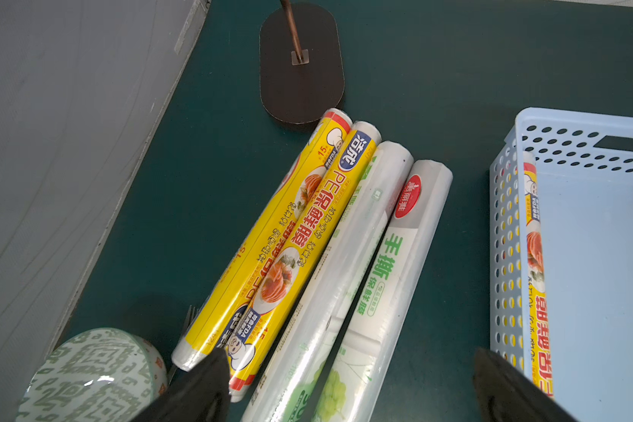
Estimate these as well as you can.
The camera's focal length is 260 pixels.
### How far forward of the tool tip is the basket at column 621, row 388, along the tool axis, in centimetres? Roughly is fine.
9 cm

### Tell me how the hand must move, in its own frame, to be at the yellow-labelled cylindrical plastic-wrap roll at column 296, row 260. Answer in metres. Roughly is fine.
0.06 m left; 0.07 m down; 0.16 m forward

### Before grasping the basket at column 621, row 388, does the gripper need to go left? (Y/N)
N

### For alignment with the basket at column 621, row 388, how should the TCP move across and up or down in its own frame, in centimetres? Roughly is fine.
26 cm right; 16 cm down

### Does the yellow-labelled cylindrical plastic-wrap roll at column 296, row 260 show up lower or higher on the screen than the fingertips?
higher

